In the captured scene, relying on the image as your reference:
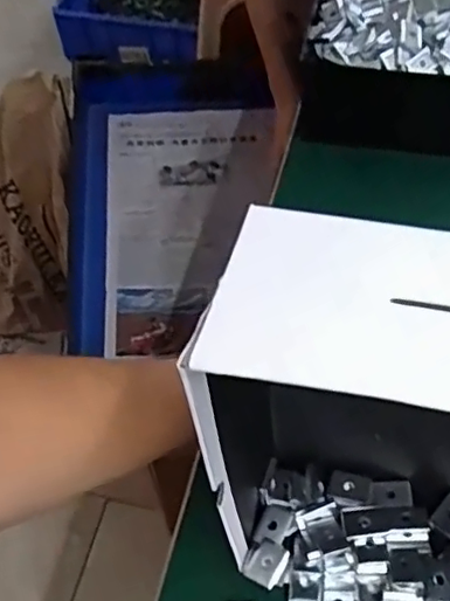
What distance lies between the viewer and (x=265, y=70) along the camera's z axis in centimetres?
118.2

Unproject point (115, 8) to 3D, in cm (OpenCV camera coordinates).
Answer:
(-28.1, -74.8, 190.2)

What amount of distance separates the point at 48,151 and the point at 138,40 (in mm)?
633

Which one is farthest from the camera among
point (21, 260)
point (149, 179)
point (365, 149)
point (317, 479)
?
point (21, 260)

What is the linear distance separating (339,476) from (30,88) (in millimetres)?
996

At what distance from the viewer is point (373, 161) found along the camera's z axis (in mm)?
669

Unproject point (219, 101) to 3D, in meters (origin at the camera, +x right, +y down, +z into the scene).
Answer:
(-0.008, -0.338, 1.230)

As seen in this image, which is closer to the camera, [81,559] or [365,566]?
[365,566]

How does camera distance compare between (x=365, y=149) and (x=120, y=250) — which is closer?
(x=365, y=149)

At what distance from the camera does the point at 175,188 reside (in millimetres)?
1138

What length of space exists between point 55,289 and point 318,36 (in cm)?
83.1

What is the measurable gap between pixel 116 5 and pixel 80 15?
22.0 cm

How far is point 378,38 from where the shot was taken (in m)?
0.637

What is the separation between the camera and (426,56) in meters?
0.620

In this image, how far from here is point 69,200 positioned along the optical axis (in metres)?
1.258

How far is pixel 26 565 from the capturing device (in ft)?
3.634

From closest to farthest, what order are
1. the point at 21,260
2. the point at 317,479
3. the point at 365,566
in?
the point at 365,566, the point at 317,479, the point at 21,260

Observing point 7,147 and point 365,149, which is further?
point 7,147

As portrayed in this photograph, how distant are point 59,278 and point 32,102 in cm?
31.0

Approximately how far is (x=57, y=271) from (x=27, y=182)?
0.550ft

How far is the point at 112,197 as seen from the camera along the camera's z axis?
1.193 m

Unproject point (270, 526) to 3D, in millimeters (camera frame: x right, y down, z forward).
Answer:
(30, 150, 441)

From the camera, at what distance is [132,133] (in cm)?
124.1
